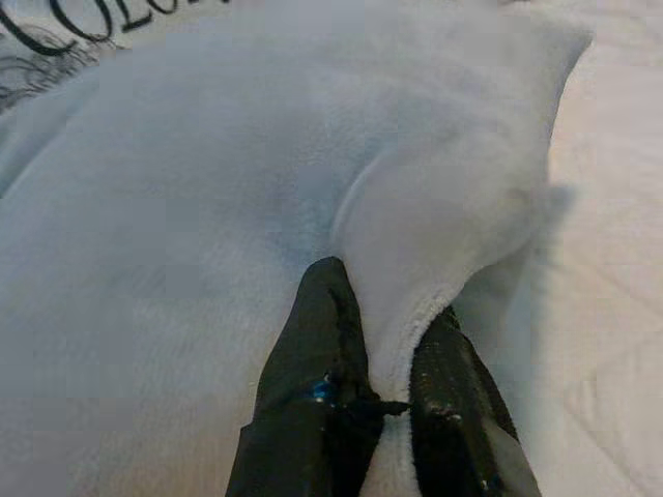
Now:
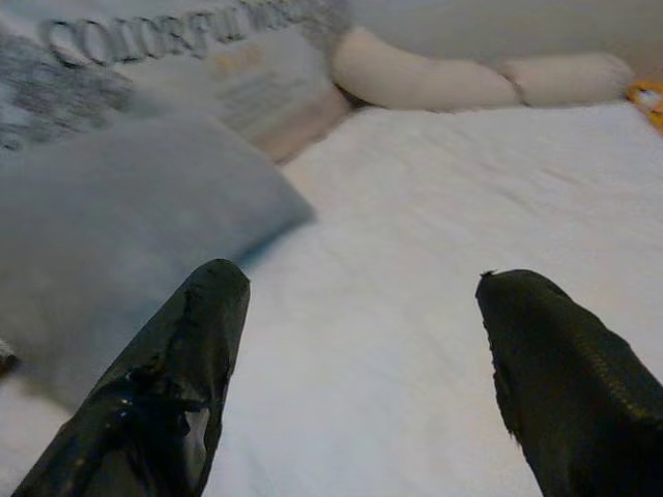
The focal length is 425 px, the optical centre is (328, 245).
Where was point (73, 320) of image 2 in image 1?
out of view
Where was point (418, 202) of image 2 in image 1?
[630, 137]
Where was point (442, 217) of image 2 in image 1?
out of view
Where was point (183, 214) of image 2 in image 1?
hidden
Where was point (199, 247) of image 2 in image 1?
hidden
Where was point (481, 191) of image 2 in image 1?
out of view
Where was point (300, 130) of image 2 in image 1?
hidden
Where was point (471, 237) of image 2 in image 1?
out of view
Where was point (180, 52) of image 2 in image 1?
out of view
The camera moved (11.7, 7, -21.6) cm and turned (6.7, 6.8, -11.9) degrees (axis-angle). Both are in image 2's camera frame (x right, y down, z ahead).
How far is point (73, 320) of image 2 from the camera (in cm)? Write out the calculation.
Match in image 1: out of view, so can't triangulate
Depth ~ 37.8 cm
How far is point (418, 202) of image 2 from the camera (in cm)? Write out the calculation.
Match in image 1: (630, 137)
Lens distortion: small
Corrected for the turn = (630, 137) rotated by (-6.7, -6.8, 11.9) degrees = (566, 248)
Parallax in x = 566 - 418 = 148 px
Pixels from centre = 566 - 328 = 238 px
Depth = (focal length * move right - pixels from centre * move ahead) / parallax = (425 * 11.7 - 238 * (-21.6)) / 148 = (4972.5 - (-5140.8)) / 148 = 10113.3 / 148 = 68.3 cm
